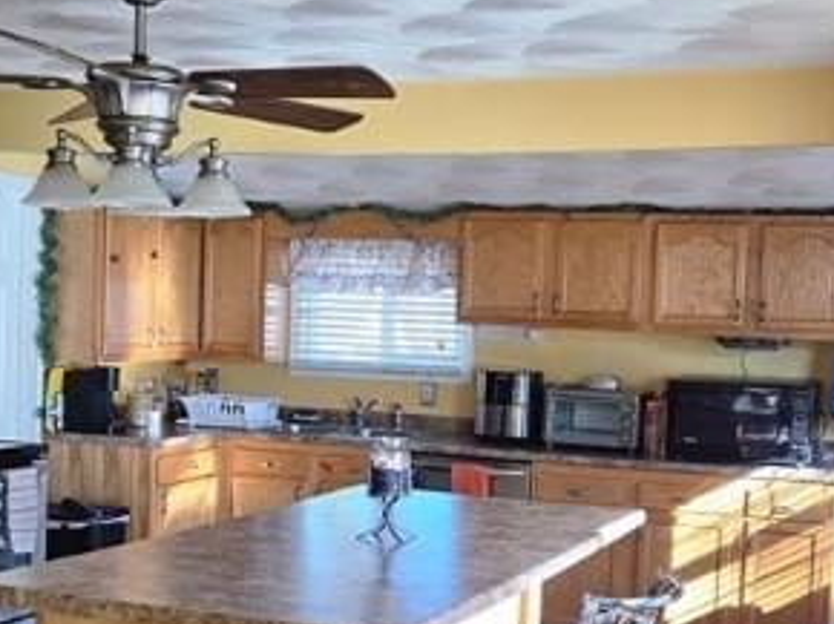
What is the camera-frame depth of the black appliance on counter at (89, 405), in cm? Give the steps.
Edges: (89, 366), (89, 436)
Real span across the view ≈ 33.2 cm
Apparent span = 436 - 366 = 70 px
Focal length ≈ 1430 px
Depth = focal length × real span / apparent span = 1430 × 33.2 / 70 = 678.2 cm
